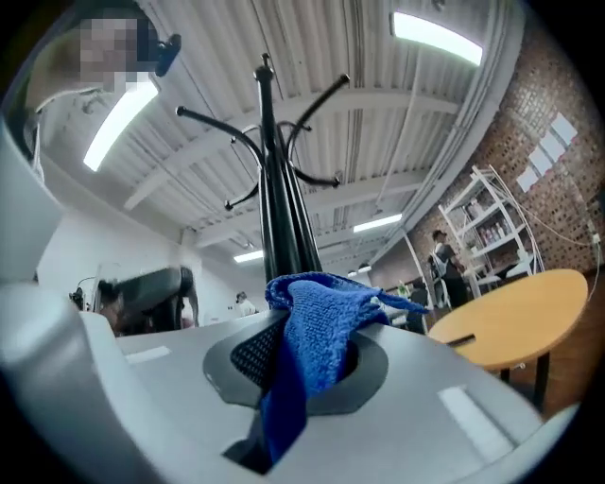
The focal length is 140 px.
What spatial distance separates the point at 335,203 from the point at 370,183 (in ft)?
2.72

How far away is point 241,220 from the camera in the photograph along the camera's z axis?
286.6 cm

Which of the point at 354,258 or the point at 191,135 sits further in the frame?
the point at 354,258

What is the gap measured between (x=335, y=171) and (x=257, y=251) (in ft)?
7.86

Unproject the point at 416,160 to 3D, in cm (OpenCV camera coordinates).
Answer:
(235.9, -161.4, 222.0)

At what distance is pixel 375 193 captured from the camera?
2481 mm

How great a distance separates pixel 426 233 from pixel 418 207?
76.8 cm

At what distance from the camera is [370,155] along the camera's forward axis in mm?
2083

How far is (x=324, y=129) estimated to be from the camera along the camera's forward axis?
1622mm

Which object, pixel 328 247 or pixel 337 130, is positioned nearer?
pixel 337 130

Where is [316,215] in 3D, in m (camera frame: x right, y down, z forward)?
(0.388, -0.599, 3.462)

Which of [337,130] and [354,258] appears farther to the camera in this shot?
[354,258]

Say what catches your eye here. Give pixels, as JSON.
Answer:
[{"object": "cloth", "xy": [313, 325]}, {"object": "pole", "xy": [281, 222]}]

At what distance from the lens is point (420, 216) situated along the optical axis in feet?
10.72

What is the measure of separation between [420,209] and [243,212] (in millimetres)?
4473

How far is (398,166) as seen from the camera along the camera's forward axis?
237.1 cm

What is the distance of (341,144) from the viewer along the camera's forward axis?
1851 mm

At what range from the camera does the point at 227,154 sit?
1.66m
